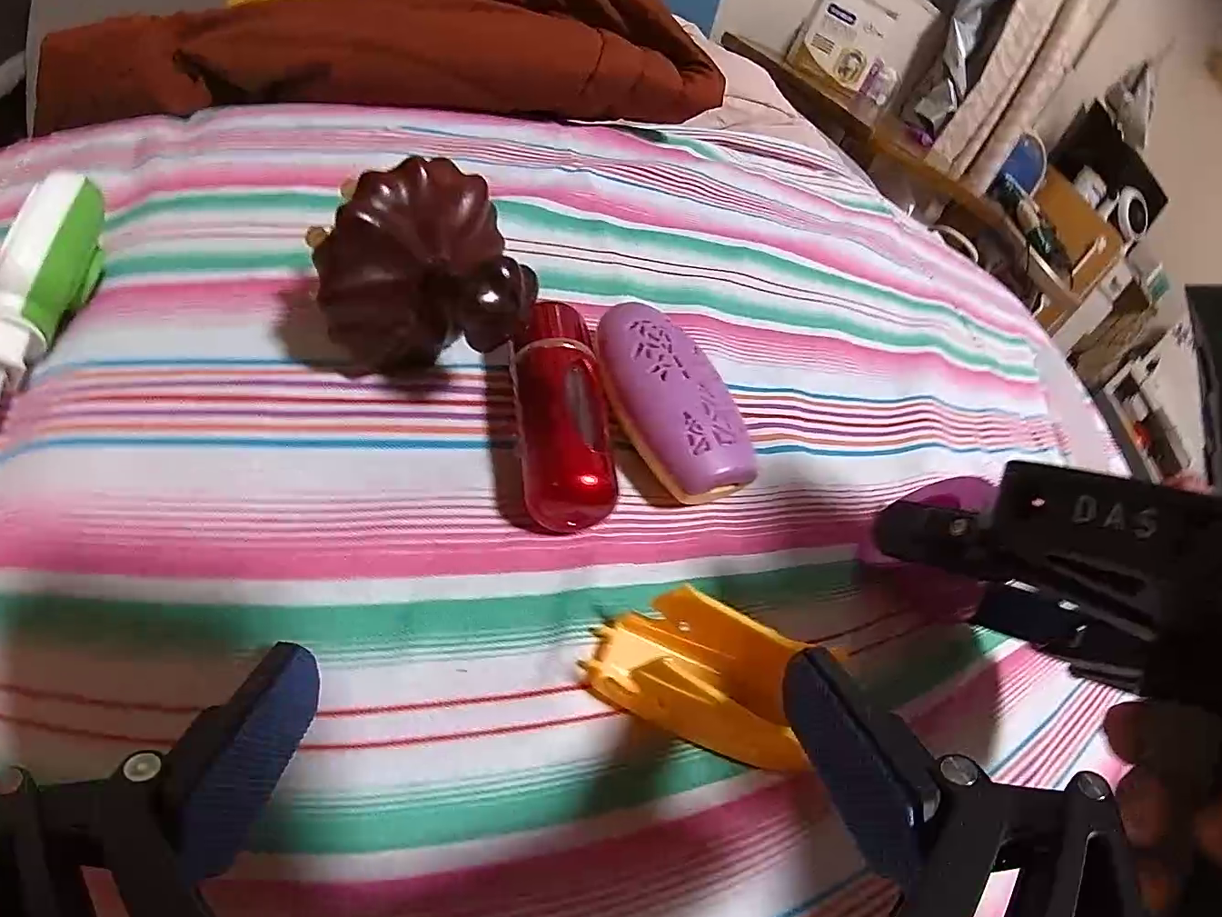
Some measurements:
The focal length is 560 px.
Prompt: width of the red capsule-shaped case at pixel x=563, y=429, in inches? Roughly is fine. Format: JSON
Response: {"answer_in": 1}

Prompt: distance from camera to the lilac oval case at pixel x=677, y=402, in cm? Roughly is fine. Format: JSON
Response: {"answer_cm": 16}

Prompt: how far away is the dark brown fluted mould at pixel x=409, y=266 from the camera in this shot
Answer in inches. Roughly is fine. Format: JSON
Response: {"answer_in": 5}

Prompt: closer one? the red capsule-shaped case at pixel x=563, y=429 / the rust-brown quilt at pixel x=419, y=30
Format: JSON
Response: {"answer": "red capsule-shaped case"}

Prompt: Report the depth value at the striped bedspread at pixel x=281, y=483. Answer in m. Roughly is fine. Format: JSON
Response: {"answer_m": 0.13}

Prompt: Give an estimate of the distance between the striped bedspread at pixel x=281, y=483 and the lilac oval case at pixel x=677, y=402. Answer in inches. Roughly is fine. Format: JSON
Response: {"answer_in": 4}

